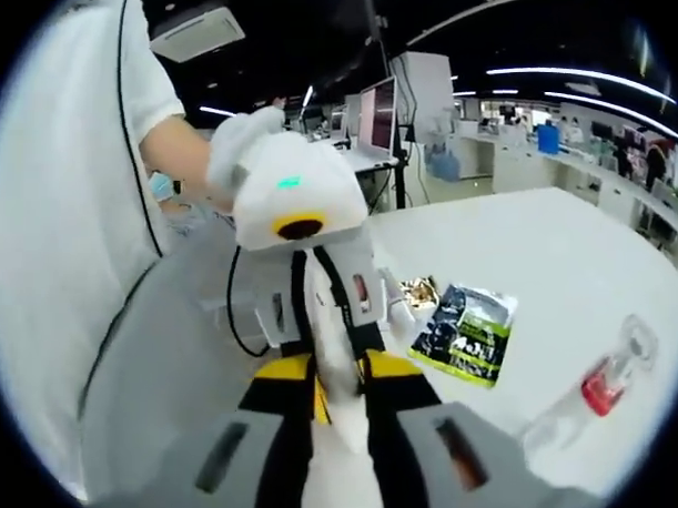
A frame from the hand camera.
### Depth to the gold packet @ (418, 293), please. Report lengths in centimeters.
34 centimeters.

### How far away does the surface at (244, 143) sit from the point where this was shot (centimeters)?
10 centimeters.

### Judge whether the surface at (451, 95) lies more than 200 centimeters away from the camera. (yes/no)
Yes.

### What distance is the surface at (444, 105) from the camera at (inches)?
140 inches.

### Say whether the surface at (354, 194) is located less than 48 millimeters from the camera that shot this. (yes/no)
No.

